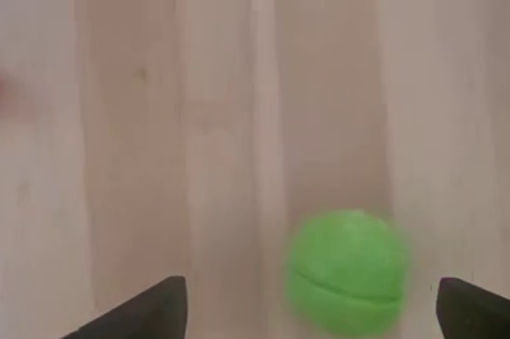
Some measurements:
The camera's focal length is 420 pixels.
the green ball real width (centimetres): 4.7
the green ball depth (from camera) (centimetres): 15.3
